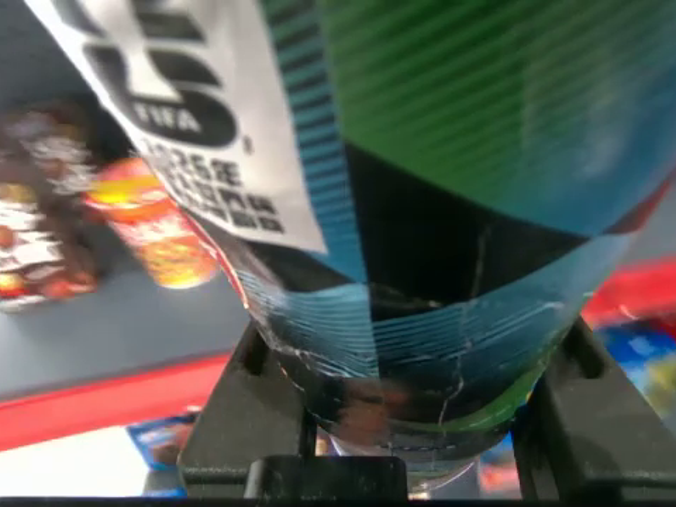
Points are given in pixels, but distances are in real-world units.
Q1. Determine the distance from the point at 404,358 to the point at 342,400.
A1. 1.9 centimeters

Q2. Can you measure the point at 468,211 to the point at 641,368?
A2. 69.1 centimeters

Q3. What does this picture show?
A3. A close-up of a colorful, shiny container with FIFA branding between dark gripper jaws, with blurry packaged goods and red-edged shelving behind it.

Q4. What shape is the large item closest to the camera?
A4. It is roughly cylindrical.

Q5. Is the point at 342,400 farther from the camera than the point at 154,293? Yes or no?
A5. No

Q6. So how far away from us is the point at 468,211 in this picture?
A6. 4.1 centimeters

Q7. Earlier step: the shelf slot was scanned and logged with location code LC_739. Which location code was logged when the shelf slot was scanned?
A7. LC_739

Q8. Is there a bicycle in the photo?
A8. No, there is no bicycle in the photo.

